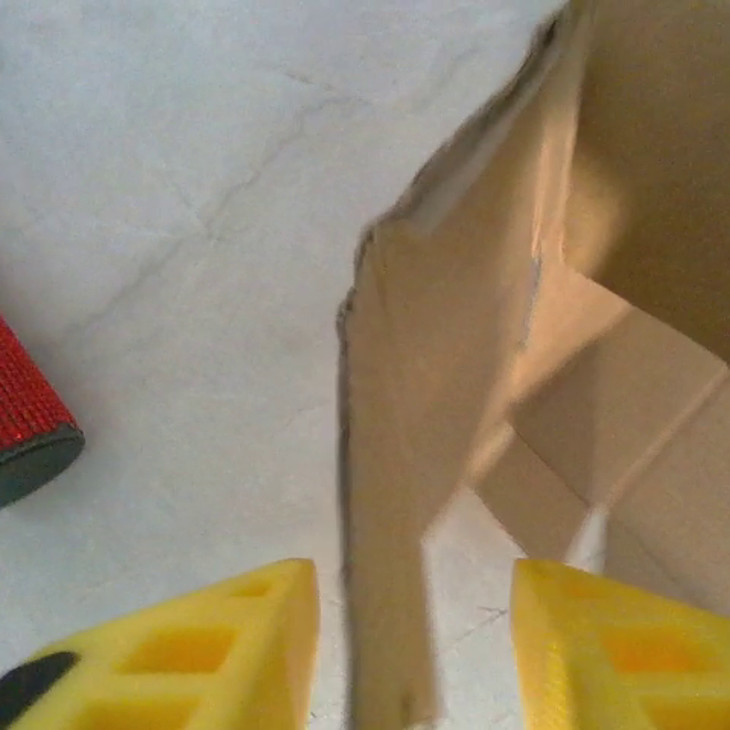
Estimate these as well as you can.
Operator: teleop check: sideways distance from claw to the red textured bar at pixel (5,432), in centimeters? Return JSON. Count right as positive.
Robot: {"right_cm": -9.8}
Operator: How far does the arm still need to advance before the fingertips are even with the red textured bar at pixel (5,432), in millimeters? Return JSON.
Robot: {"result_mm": 52}
